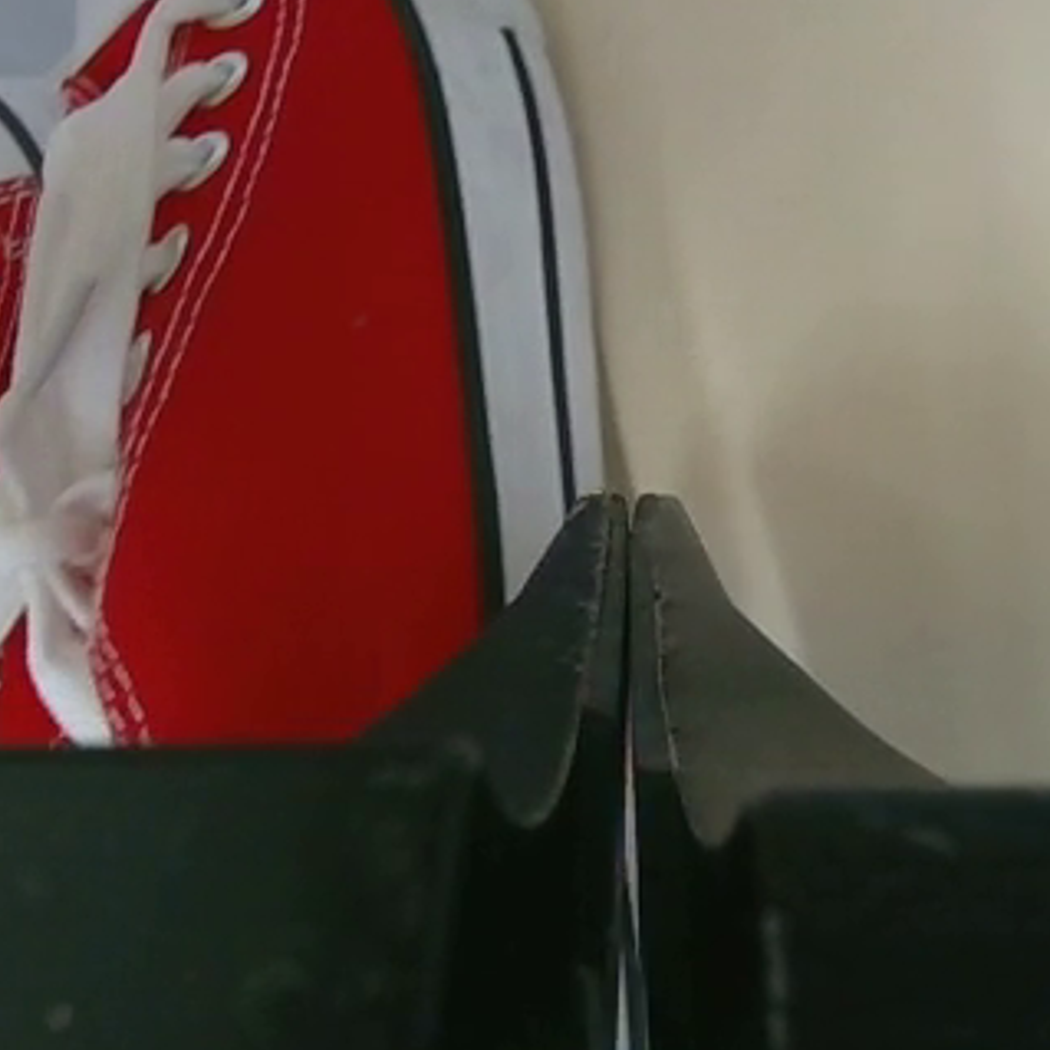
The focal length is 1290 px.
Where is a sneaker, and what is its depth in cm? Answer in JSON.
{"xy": [297, 429], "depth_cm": 16.3}
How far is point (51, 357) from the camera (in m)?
0.169
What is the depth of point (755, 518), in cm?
16.6
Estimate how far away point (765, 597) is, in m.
0.163
